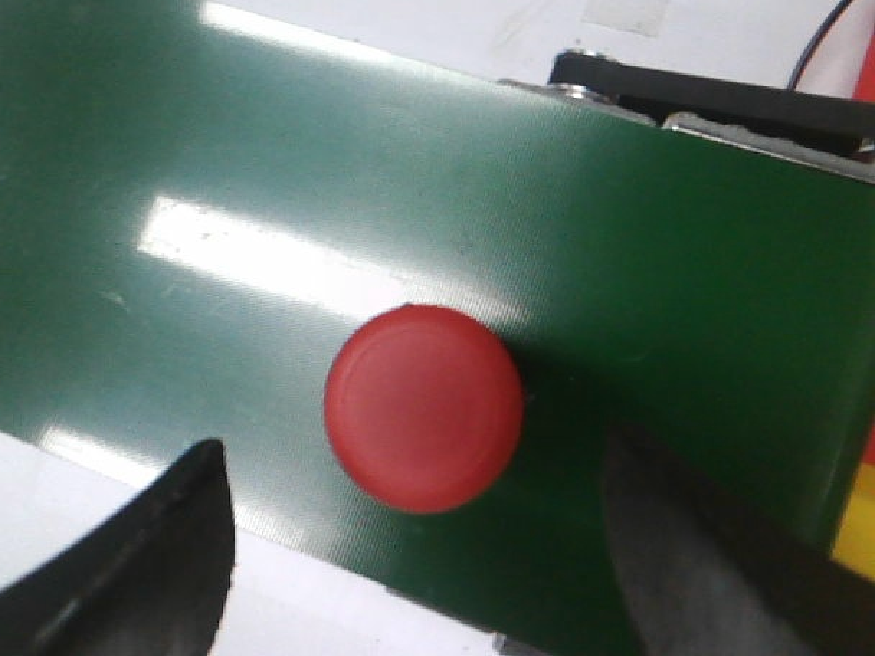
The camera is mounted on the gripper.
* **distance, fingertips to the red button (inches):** 1.2
